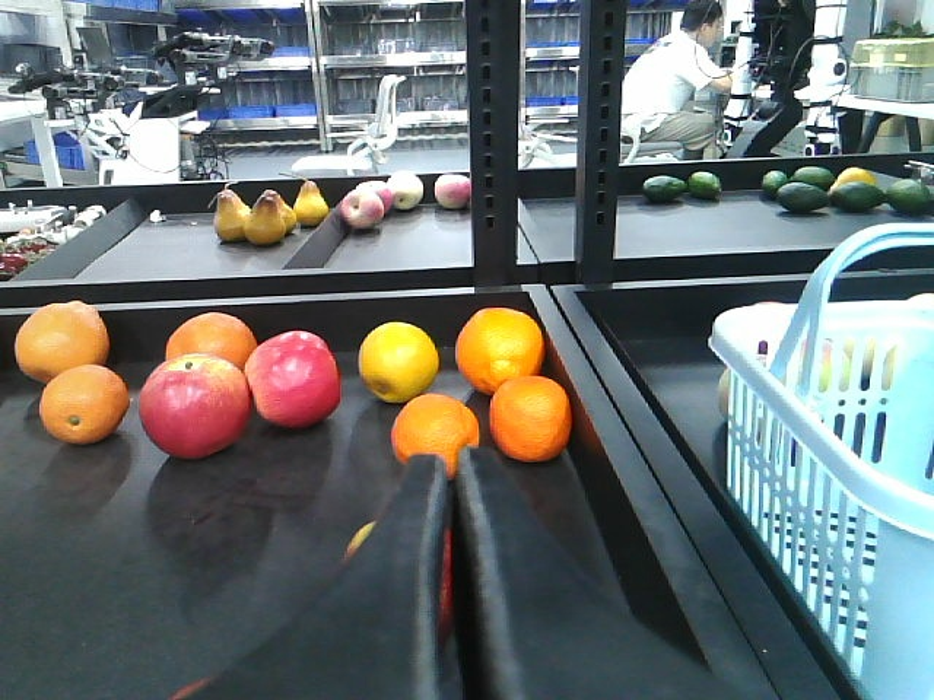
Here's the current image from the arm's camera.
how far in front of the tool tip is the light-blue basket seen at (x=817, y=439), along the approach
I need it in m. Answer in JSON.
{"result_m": 0.227}
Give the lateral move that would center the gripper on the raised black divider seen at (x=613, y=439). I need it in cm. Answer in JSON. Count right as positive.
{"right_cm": 13.0}
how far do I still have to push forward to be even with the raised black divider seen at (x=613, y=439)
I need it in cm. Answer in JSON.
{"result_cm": 37.0}
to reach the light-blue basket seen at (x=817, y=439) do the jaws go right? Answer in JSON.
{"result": true}
